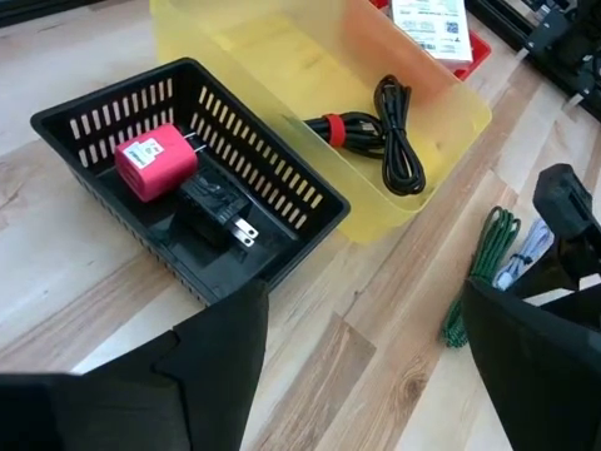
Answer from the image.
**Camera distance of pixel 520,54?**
59.0cm

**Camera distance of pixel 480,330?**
9.2cm

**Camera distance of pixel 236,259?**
28.2cm

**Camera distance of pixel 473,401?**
28.8cm

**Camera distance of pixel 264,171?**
29.3cm

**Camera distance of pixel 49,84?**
30.1cm

